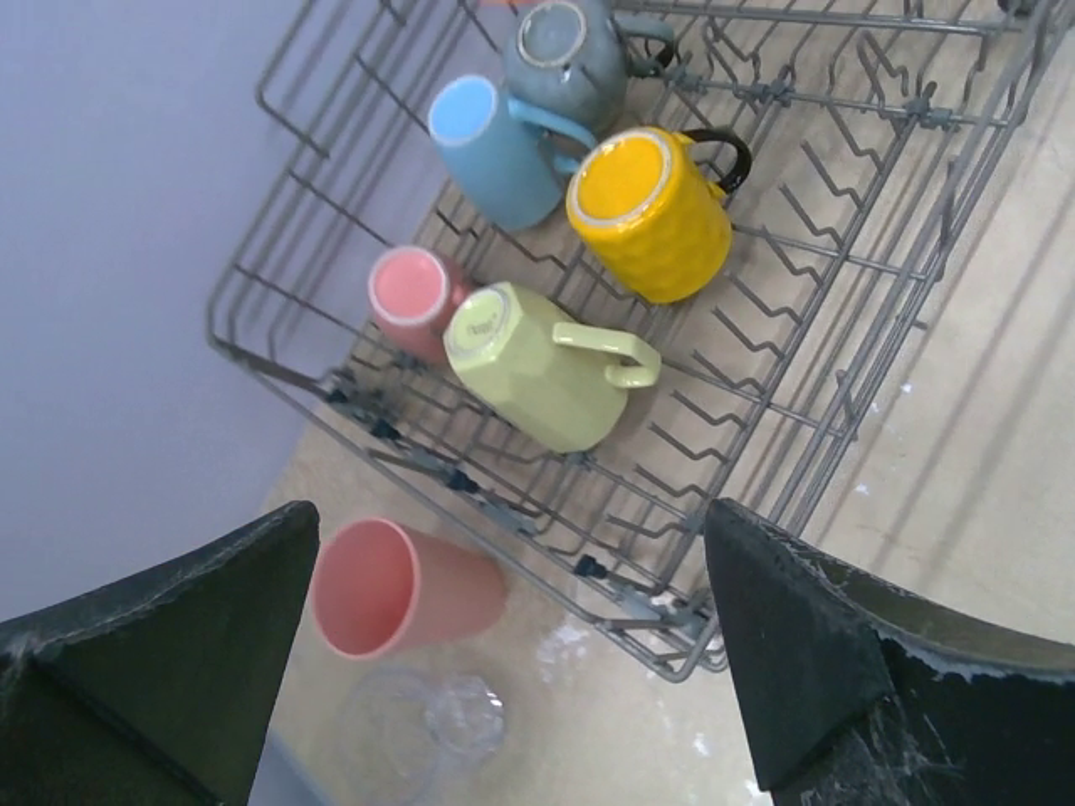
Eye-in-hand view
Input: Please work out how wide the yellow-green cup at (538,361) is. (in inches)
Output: 3.0 in or so.
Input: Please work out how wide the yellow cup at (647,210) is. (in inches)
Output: 4.4 in or so.
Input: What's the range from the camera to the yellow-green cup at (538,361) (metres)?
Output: I'd say 0.387 m.
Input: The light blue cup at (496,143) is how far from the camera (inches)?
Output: Close to 18.4 in.
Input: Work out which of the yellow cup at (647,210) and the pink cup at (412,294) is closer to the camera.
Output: That would be the yellow cup.
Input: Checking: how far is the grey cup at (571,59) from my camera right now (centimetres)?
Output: 46.9 cm or so.
